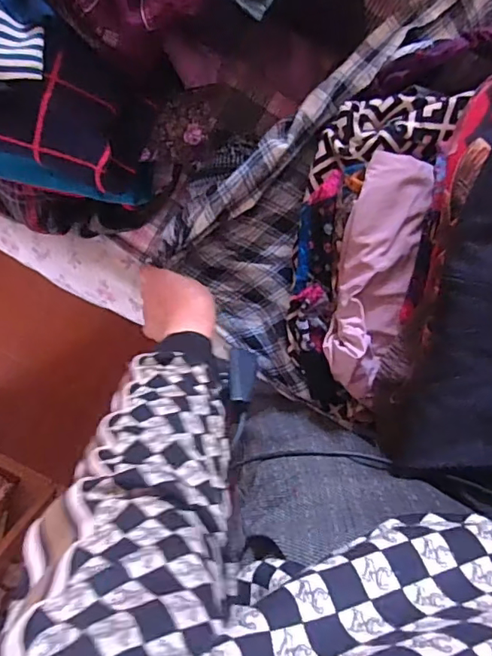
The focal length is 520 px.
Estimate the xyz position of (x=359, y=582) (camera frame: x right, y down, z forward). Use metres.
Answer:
(0.045, 0.102, 0.209)

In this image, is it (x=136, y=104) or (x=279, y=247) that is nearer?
(x=136, y=104)

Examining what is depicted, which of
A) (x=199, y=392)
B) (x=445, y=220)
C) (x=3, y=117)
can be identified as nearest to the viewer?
(x=199, y=392)

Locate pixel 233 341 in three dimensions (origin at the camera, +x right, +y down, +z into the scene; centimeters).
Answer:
(-1.6, 1.8, 66.5)

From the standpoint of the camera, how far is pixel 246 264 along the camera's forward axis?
2.140 feet

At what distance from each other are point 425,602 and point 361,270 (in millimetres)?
384

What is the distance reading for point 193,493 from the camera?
30.5 cm

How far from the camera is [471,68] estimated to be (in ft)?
1.789

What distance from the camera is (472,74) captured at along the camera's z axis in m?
0.549

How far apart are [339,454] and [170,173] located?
14.43 inches

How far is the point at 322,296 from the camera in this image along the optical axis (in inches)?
23.59

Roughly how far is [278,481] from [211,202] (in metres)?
0.306

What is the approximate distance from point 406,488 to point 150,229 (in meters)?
0.424

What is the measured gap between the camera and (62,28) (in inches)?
16.34

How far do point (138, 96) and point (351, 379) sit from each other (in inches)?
13.53

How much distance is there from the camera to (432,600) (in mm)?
211

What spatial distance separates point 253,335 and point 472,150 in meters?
0.329

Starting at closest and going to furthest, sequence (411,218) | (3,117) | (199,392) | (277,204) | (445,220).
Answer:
(199,392) < (3,117) < (445,220) < (411,218) < (277,204)

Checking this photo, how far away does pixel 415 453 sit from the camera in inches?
18.95

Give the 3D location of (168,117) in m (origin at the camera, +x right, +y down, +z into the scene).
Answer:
(-0.074, -0.199, 0.494)

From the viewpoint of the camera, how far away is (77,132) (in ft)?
1.464

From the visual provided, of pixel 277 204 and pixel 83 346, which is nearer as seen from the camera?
pixel 277 204
